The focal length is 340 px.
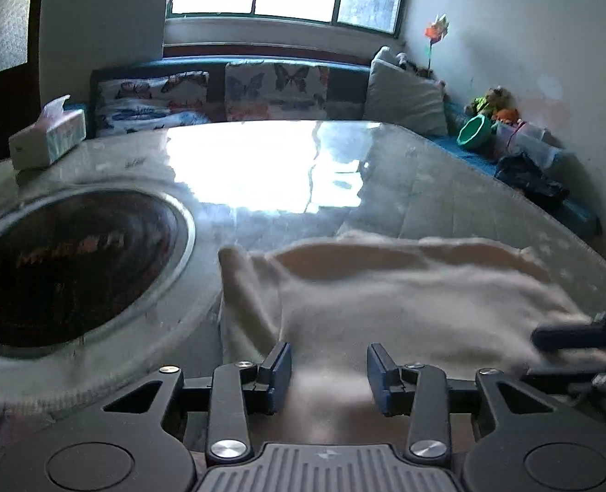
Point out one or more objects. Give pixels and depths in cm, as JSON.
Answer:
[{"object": "round dark inset", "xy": [73, 267], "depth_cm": 22.5}]

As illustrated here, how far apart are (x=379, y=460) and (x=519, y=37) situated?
245.1 cm

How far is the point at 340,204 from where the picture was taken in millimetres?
348

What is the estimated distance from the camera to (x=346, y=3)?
2323 millimetres

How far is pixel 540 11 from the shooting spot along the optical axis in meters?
1.339

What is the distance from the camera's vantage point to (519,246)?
0.321m

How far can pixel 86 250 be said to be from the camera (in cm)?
24.4

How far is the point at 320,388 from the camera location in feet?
0.483

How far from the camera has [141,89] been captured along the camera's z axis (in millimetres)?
1437

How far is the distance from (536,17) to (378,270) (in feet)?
7.588

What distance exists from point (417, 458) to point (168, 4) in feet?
9.091

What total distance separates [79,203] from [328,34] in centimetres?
264.4

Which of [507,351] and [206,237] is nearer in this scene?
[507,351]

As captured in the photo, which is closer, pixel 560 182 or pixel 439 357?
pixel 439 357

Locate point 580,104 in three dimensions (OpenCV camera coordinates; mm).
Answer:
(1519, -833, 1316)

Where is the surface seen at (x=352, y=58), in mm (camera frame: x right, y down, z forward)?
(357, -1445, 2327)

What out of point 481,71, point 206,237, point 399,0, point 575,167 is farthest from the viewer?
point 399,0

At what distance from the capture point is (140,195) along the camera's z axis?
32.6cm
